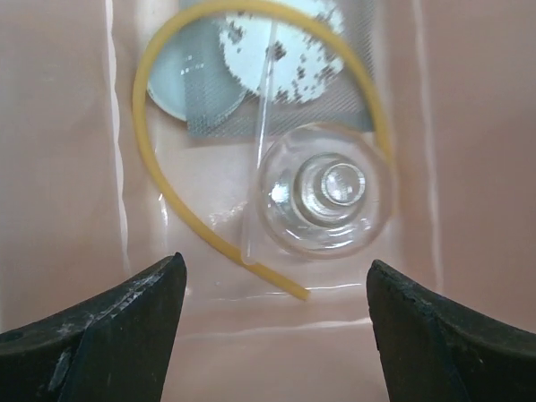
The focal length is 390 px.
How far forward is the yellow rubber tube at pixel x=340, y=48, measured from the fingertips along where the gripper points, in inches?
6.5 inches forward.

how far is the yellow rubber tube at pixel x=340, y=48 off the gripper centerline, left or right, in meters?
I'd say 0.041 meters right.

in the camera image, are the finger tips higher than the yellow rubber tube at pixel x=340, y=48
No.

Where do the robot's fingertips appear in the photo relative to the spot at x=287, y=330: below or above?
In the photo, the robot's fingertips are above the spot at x=287, y=330.

